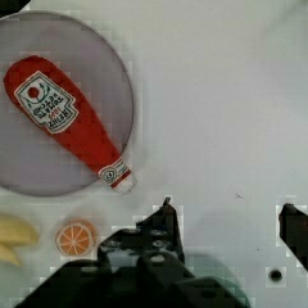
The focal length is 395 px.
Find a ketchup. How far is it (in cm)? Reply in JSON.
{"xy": [62, 126], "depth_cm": 48.2}
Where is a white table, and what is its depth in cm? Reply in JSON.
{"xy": [260, 96], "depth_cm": 52.8}
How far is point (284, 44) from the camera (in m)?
0.527
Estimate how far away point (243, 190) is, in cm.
52.6
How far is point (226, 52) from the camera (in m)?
0.527
